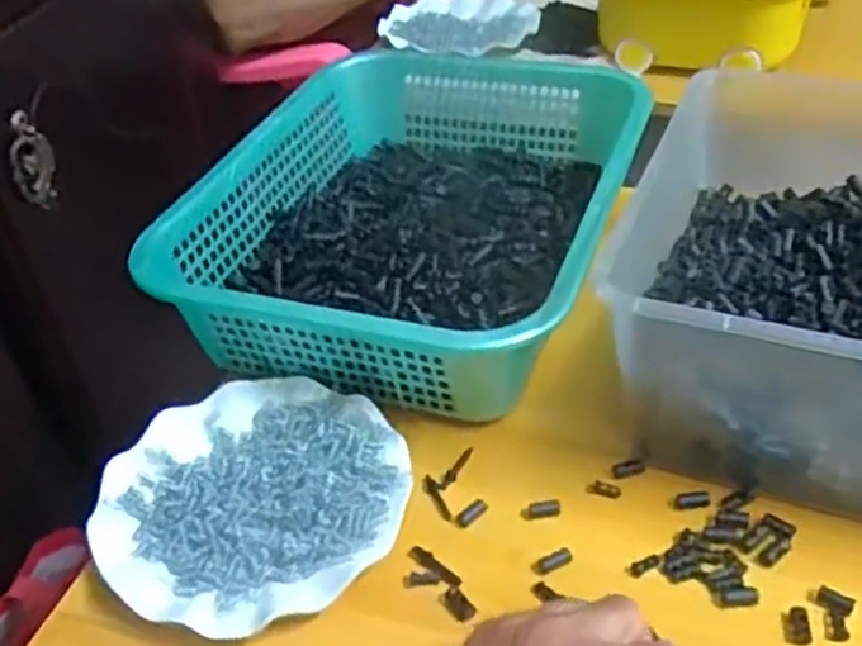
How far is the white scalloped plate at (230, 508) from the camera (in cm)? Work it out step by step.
Edges: (94, 506), (407, 506)
True span ≈ 19.0 cm
Span in pixels = 407 - 94 = 313 px
Focal length ≈ 910 px
Distance = focal length · true span / span in pixels = 910 · 19.0 / 313 = 55.2 cm
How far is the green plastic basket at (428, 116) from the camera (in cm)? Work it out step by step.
Edges: (138, 237), (600, 234)
True span ≈ 36.4 cm
Span in pixels = √((600 - 138)² + (237 - 234)²) = 462 px
Distance = focal length · true span / span in pixels = 910 · 36.4 / 462 = 71.7 cm
